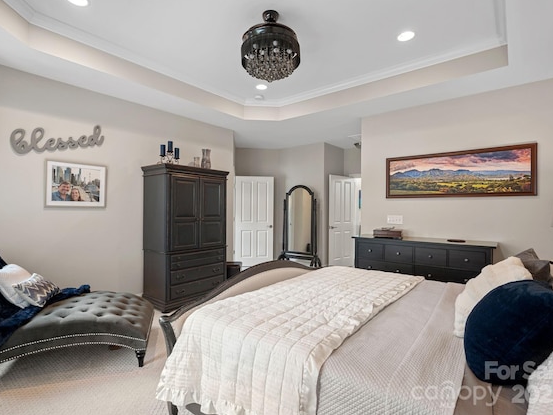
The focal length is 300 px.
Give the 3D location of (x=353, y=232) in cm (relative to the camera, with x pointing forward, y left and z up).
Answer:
(685, -176, -57)

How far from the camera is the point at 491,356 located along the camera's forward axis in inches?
42.4

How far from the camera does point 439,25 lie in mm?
2670

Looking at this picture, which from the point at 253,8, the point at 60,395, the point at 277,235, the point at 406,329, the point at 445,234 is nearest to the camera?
the point at 406,329

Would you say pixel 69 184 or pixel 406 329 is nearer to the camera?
pixel 406 329

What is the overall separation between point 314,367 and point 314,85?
3591 millimetres

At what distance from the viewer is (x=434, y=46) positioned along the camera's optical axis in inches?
119

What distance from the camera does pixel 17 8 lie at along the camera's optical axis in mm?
2378

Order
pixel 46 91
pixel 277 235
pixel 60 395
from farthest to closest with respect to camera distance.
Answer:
pixel 277 235, pixel 46 91, pixel 60 395

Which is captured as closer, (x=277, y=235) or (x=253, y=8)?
(x=253, y=8)

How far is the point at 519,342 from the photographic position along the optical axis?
3.41ft

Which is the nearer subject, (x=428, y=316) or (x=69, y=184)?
(x=428, y=316)

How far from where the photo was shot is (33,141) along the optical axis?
3079 mm

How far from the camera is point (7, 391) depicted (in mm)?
1977

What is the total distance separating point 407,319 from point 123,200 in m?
3.62

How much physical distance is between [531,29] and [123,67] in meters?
3.76

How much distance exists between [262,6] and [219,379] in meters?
2.65

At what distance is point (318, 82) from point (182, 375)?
3.56m

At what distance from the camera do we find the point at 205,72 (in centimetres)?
355

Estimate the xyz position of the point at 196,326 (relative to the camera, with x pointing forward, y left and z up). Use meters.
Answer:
(1.48, 0.40, -0.60)

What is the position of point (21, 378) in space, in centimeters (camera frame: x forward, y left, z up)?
(213, 189, -126)

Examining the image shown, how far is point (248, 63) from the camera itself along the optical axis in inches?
98.6

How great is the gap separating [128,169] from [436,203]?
13.3 feet
